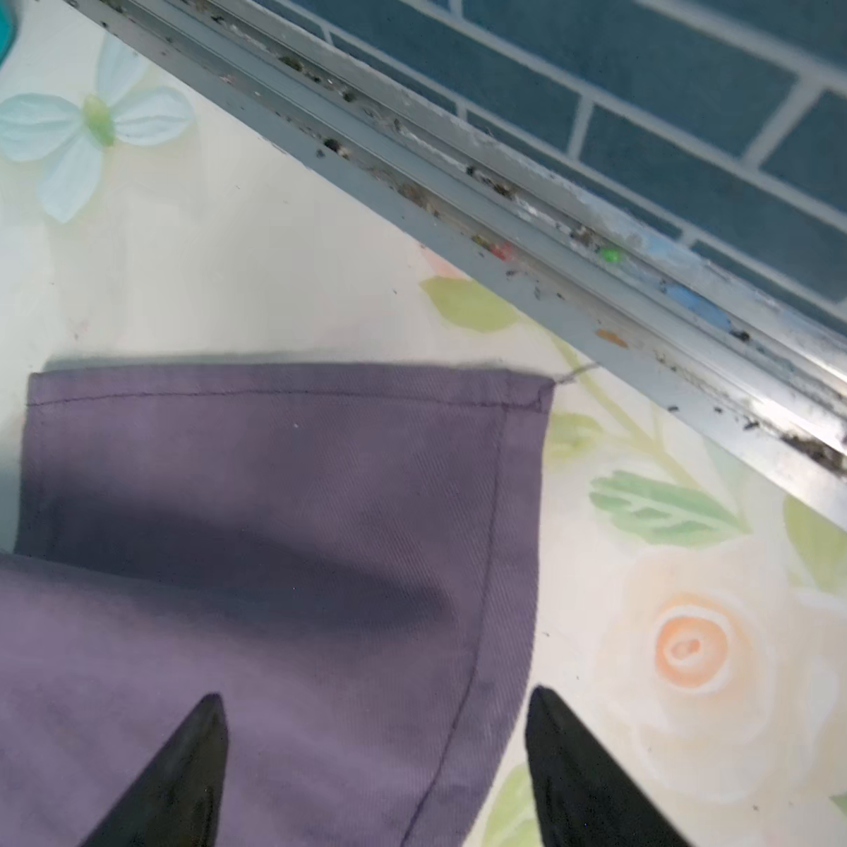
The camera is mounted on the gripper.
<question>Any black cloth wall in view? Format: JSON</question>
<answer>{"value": false}</answer>
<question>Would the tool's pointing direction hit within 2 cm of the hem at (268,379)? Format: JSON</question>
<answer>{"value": false}</answer>
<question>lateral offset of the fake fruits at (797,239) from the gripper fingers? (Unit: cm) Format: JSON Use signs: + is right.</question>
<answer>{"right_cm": null}</answer>
